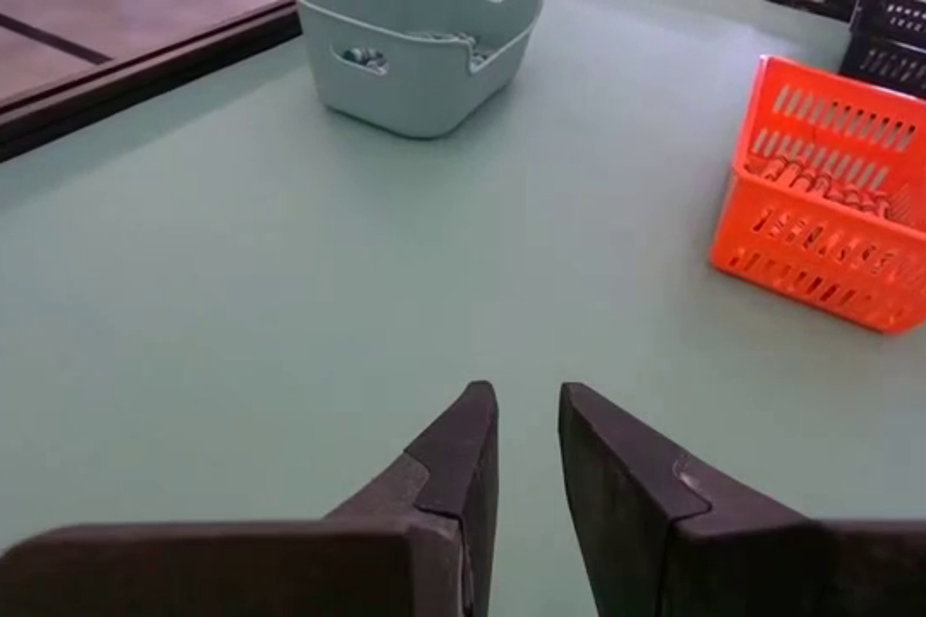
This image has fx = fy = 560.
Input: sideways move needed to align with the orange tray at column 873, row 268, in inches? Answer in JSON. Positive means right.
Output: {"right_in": 6.2}
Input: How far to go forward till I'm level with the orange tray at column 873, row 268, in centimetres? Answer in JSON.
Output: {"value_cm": 13.1}
